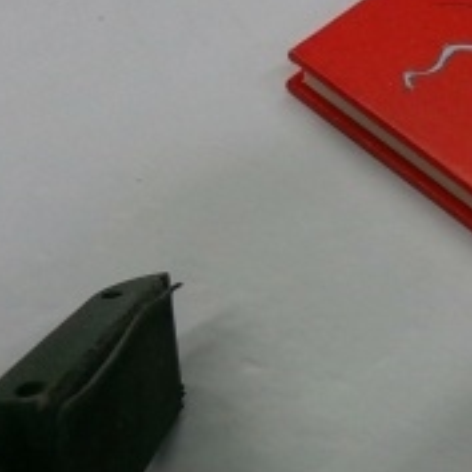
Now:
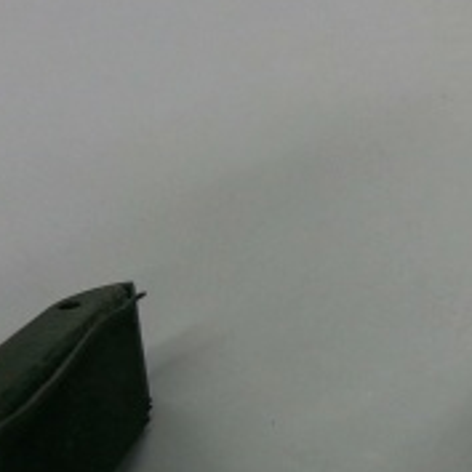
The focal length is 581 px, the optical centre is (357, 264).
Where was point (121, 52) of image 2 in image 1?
out of view
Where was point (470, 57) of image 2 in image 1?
out of view
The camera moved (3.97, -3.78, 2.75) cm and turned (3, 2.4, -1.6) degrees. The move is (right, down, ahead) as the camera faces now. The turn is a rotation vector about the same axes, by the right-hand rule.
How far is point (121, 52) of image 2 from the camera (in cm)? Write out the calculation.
Match in image 1: out of view, so can't triangulate
Depth by eye: about 13.8 cm
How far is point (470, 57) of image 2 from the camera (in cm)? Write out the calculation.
Match in image 1: out of view, so can't triangulate
Depth by eye: about 14.7 cm
